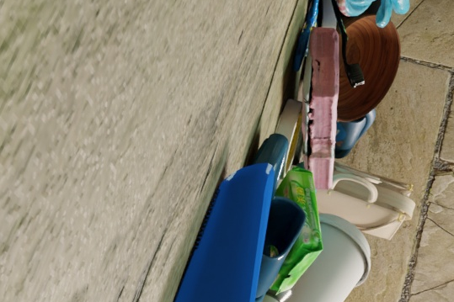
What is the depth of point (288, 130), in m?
0.875
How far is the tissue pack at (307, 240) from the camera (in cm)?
84.5
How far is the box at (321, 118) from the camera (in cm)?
89.8
